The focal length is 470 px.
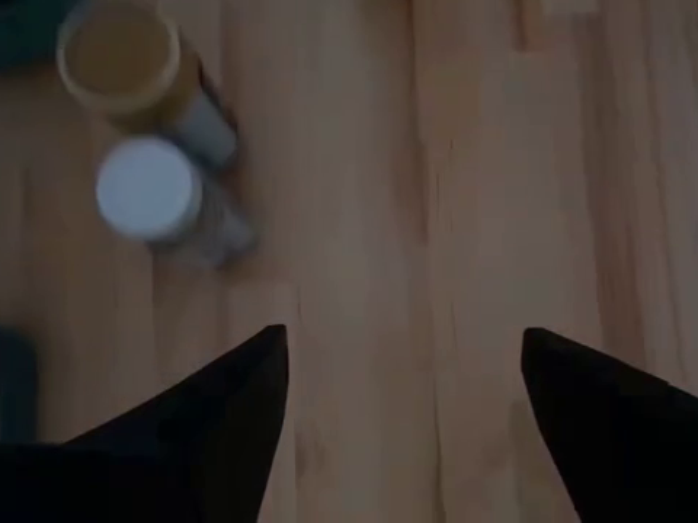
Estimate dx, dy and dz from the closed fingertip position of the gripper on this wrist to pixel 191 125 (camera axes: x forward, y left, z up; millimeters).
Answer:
(147, 99, 91)

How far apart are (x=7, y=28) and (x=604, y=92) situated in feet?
1.297

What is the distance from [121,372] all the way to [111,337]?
0.079 ft

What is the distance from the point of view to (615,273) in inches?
12.12

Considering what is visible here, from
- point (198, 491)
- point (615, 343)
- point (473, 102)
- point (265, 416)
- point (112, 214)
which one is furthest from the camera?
point (473, 102)

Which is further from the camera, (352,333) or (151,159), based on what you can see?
(352,333)

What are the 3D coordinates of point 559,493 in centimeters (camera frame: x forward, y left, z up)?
(29.1, -13.3, -14.6)

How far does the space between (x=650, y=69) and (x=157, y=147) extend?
330mm

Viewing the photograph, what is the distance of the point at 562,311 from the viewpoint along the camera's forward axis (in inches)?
12.06

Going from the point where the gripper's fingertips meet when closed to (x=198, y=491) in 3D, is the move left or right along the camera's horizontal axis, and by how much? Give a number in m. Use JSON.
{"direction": "left", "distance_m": 0.035}

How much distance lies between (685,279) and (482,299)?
0.138 meters

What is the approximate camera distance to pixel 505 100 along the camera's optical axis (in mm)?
327

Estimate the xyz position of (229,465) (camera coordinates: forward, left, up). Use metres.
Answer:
(0.072, 0.018, -0.031)

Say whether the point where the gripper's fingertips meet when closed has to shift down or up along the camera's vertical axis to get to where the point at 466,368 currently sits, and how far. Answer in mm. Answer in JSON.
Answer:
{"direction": "down", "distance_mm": 50}

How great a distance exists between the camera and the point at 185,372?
0.312 metres

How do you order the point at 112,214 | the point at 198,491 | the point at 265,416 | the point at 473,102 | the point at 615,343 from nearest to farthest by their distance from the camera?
1. the point at 198,491
2. the point at 265,416
3. the point at 112,214
4. the point at 615,343
5. the point at 473,102

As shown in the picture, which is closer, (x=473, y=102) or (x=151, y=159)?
(x=151, y=159)

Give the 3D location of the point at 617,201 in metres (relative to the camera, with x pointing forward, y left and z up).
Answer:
(0.314, -0.183, 0.041)

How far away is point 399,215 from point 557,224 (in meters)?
0.107

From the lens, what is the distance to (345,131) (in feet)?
1.081

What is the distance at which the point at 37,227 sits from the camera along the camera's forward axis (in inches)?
12.98

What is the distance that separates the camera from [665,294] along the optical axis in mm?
305

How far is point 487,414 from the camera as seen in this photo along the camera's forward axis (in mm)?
300

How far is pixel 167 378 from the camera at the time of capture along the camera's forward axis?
31.2 centimetres

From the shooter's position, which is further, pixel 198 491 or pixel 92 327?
pixel 92 327

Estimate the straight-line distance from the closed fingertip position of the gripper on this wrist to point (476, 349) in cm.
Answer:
21.2

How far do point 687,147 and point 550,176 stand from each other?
0.324 ft
